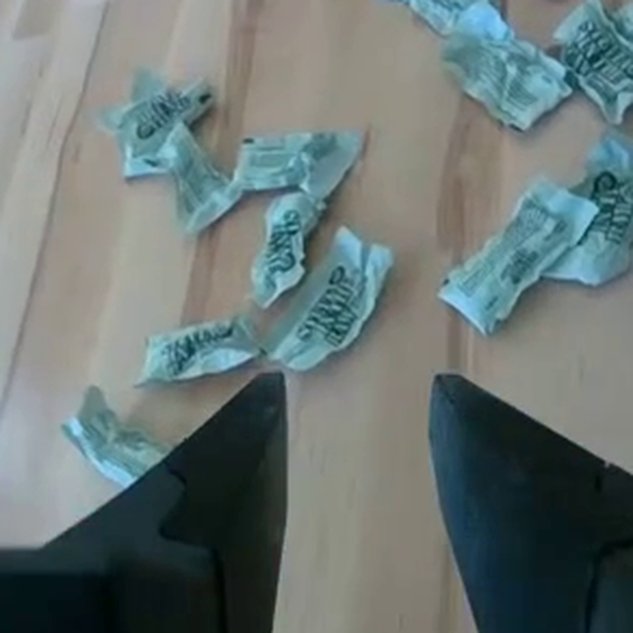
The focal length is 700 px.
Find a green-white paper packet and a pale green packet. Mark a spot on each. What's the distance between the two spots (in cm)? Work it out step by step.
Green-white paper packet: at (321, 321), depth ≈ 26.5 cm
Pale green packet: at (625, 170), depth ≈ 23.5 cm
Offset in the image plane ≈ 11.4 cm
Depth offset = 26.5 - 23.5 = 3.0 cm
Straight-line distance = √(offset in the image plane² + depth offset²) = √(11.4² + 3.0²) = 11.8 cm
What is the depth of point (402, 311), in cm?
25.8
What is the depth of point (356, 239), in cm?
26.7
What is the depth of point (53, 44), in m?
0.417
